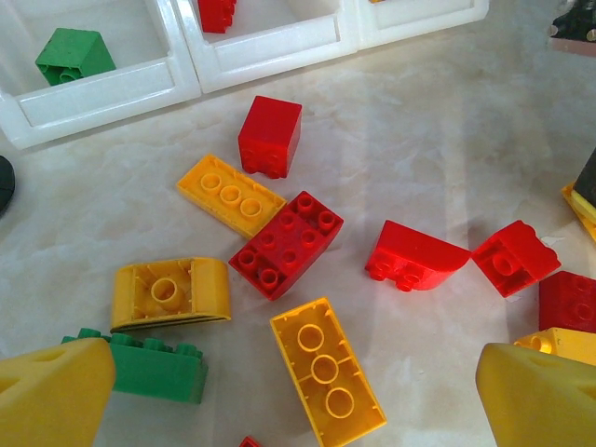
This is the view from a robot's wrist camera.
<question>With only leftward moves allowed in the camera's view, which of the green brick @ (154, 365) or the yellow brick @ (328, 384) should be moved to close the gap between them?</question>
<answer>the yellow brick</answer>
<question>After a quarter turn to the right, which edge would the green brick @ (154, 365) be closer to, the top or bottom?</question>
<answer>top</answer>
